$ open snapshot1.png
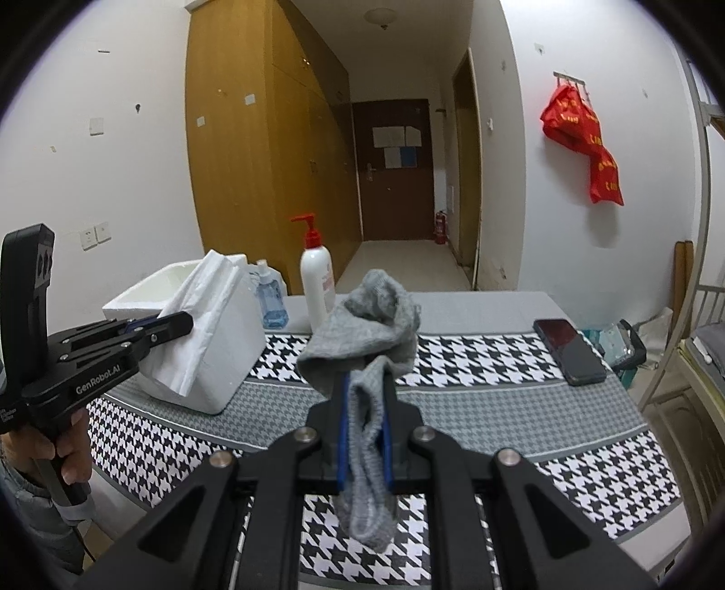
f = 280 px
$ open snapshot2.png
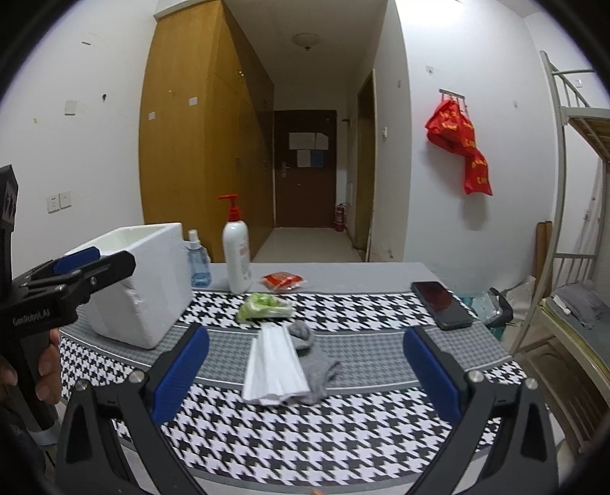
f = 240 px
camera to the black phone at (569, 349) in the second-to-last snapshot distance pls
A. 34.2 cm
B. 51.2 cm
A
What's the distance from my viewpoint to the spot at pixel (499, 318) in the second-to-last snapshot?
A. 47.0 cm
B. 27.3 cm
A
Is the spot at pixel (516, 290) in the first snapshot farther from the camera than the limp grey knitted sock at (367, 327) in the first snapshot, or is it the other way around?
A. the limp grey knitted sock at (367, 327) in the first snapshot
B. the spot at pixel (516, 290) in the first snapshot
B
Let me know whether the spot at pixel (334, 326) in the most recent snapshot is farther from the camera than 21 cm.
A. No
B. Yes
B
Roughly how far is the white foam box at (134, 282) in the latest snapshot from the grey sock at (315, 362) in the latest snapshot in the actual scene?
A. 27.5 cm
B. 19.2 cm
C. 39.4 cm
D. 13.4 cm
A
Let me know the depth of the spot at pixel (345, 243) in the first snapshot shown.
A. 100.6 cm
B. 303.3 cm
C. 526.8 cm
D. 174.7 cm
B
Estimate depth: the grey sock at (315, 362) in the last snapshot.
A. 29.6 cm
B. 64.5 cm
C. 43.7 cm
A
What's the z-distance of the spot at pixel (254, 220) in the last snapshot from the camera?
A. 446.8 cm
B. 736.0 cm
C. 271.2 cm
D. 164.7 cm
C
